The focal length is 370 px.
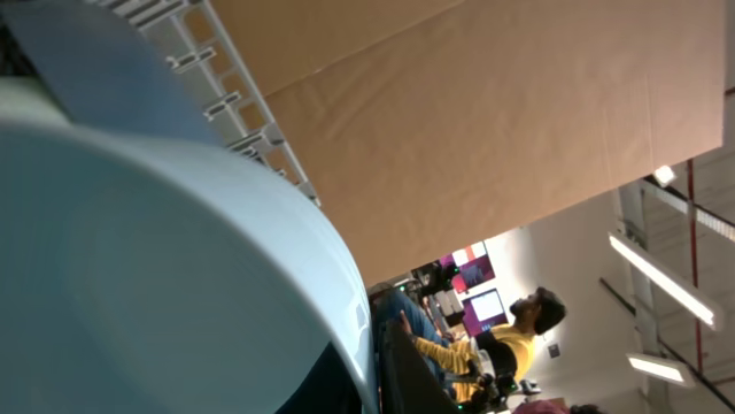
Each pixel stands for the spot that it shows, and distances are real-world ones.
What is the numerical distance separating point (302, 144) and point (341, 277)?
0.566 meters

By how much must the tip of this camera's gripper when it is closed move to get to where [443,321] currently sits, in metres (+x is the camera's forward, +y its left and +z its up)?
(2.260, -0.464, -0.686)

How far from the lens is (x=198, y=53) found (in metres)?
0.456

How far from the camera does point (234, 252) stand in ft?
0.359

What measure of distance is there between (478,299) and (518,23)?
110.70 inches

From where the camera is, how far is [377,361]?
0.077 m

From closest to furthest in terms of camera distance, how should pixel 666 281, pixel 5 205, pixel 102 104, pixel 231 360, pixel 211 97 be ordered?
pixel 5 205
pixel 231 360
pixel 102 104
pixel 211 97
pixel 666 281

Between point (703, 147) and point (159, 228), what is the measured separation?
0.871 metres

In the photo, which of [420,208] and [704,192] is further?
[704,192]

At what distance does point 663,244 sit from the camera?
3.434 m

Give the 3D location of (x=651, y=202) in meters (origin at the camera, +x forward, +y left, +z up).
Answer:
(3.302, -2.515, 0.040)

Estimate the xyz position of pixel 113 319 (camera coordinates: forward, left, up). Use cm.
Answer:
(12.5, 8.7, -3.8)

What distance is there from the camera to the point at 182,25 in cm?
44.0

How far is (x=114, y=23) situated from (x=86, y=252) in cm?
14.2

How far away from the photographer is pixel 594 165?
2.191 ft

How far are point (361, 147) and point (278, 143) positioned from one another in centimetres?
15.6

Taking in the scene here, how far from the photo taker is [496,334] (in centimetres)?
195.3

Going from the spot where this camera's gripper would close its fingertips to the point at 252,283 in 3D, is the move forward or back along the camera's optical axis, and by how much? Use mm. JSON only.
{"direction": "forward", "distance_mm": 18}

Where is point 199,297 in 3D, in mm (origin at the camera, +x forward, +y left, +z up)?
(120, 55, -29)

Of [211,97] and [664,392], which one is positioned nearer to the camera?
[211,97]

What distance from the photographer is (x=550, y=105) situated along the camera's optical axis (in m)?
0.618

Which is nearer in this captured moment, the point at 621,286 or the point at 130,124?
the point at 130,124

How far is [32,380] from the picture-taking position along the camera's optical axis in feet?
0.374

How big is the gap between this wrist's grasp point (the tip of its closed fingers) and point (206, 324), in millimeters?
61

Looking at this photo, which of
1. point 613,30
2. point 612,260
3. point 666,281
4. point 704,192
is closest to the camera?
point 613,30

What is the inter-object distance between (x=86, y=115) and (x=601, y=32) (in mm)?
675

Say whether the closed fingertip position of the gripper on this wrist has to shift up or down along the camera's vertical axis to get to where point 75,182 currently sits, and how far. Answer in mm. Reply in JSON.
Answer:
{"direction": "up", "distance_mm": 40}
